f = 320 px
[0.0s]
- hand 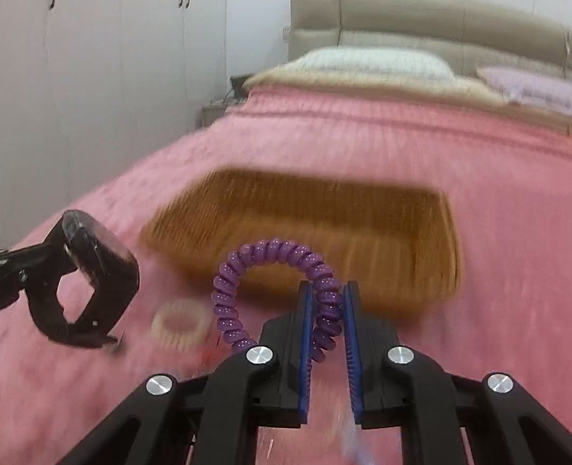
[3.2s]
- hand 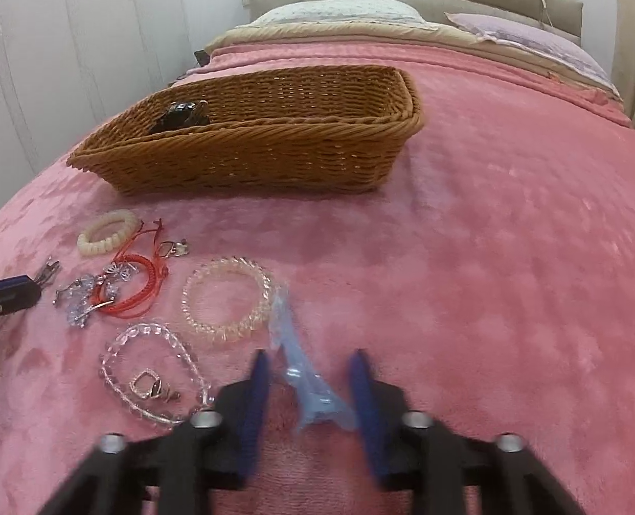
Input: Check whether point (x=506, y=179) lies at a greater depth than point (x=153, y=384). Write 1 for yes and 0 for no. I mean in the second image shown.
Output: 1
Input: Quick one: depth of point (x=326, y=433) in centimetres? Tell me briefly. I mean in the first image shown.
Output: Roughly 18.4 centimetres from the viewpoint.
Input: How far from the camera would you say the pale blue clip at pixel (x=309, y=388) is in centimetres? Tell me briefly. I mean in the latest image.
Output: Its depth is about 11.2 centimetres.
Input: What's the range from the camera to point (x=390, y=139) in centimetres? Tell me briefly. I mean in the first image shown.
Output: I'd say 74.9 centimetres.
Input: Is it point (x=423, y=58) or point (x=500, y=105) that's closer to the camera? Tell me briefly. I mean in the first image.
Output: The closer one is point (x=500, y=105).
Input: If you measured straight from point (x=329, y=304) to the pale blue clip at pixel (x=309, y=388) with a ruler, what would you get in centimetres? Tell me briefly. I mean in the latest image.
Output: Roughly 4.4 centimetres in a straight line.
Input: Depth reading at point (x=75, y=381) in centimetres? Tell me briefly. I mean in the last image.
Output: Roughly 11.5 centimetres.
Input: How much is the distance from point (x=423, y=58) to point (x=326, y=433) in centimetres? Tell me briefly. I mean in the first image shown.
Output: Roughly 132.3 centimetres in a straight line.
